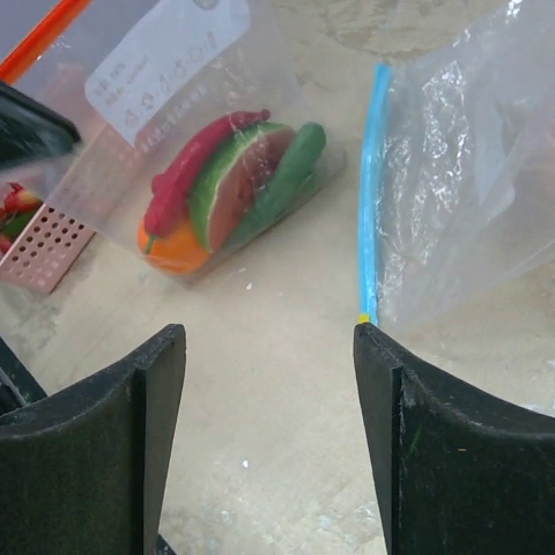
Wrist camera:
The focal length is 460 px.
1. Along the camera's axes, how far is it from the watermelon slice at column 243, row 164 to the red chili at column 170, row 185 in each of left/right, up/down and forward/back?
left by 0.063 m, down by 0.019 m, back by 0.004 m
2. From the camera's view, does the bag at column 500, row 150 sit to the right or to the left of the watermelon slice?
right
